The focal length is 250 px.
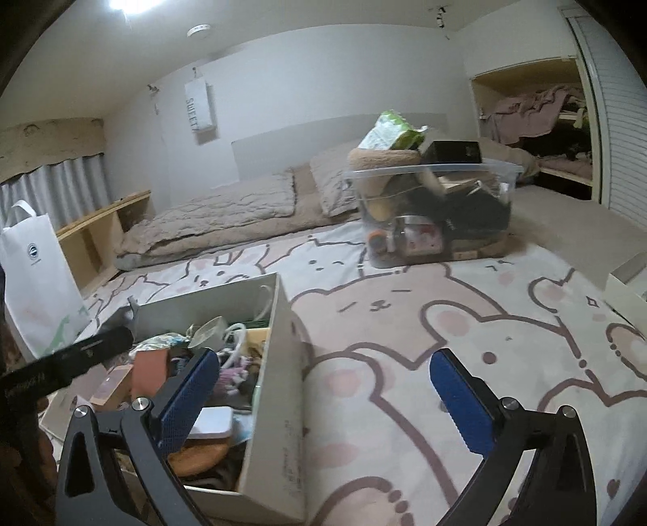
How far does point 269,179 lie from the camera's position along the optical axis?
100.2 centimetres

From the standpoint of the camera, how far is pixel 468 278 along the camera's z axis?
1.325 feet

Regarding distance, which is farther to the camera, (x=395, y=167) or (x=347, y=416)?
(x=395, y=167)

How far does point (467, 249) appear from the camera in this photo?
46.2 centimetres

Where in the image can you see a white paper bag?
(37, 279)

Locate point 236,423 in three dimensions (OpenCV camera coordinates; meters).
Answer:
(-0.077, 0.125, 0.179)

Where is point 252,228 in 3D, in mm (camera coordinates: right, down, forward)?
(-256, -174, 832)

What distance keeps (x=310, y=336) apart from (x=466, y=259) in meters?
0.356

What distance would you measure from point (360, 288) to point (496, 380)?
0.292 meters

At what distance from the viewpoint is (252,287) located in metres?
0.317

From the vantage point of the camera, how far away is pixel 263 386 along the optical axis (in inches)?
6.14

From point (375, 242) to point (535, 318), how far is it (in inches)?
13.65

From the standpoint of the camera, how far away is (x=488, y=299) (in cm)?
34.0

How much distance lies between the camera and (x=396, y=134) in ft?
1.329

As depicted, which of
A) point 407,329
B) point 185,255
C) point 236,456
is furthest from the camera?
point 185,255

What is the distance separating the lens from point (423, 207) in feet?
1.445

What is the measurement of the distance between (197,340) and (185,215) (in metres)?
0.753

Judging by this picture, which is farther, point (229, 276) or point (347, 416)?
point (229, 276)
